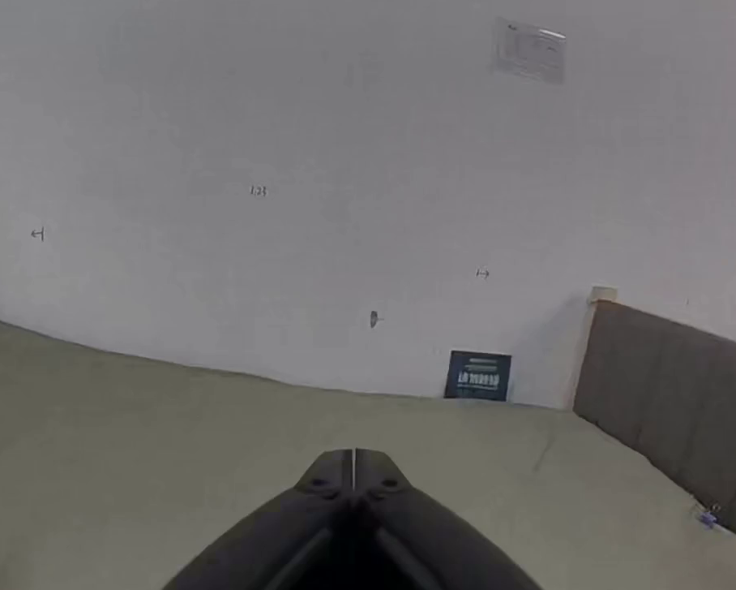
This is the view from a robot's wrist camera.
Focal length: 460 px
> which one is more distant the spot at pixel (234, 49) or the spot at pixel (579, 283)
The spot at pixel (579, 283).
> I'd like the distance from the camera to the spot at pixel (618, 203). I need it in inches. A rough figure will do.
About 47in.
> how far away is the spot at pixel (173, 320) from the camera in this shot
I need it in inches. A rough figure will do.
About 45in.
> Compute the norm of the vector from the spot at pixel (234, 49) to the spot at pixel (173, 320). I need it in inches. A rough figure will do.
About 29in.
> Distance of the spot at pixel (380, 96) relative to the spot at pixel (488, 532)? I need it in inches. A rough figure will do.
About 39in.
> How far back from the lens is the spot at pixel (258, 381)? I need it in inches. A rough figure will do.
About 44in.
